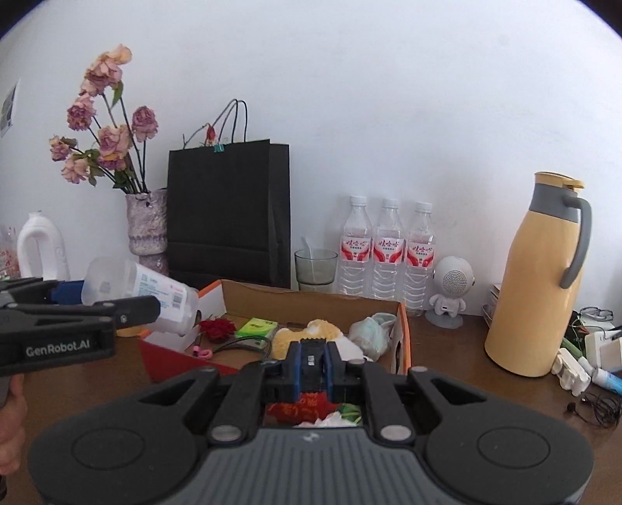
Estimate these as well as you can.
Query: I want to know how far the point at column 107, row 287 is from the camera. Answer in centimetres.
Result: Somewhere near 16.4 centimetres.
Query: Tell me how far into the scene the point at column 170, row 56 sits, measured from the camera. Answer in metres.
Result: Its depth is about 0.534 metres.
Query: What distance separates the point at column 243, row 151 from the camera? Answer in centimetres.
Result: Roughly 47.4 centimetres from the viewpoint.
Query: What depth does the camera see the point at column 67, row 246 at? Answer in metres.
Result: I'd estimate 0.856 metres.
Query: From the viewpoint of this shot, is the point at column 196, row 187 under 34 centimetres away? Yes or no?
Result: no
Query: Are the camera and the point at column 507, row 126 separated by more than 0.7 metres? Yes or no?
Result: no
